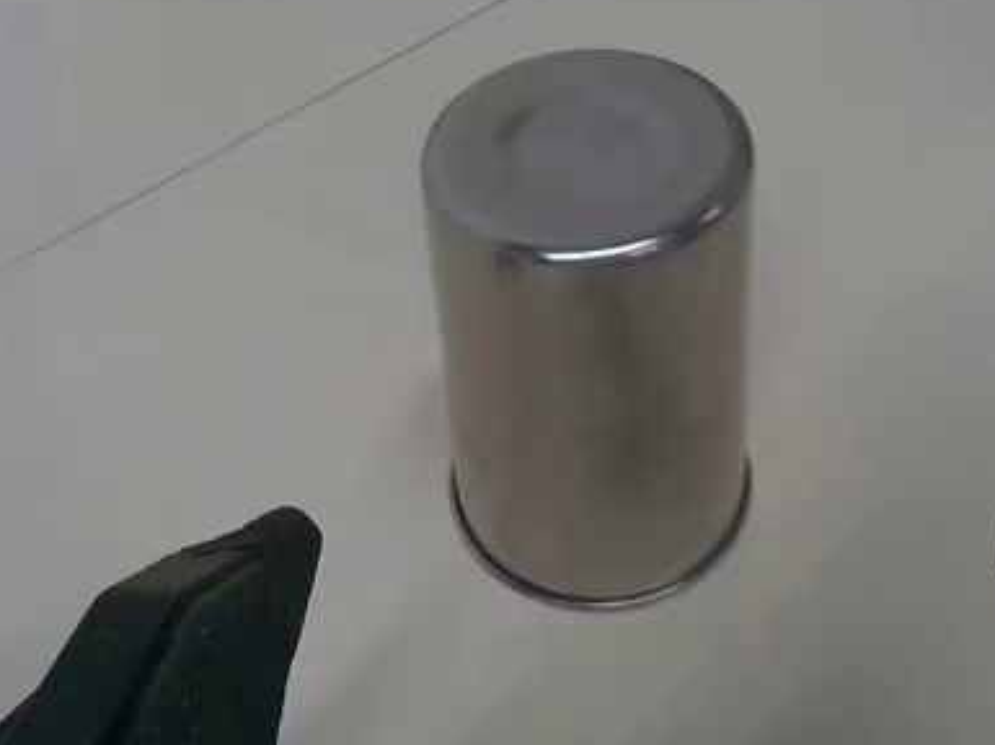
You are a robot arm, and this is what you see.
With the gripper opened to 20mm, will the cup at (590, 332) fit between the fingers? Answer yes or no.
No.

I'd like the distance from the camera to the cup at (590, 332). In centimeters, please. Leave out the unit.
14.1

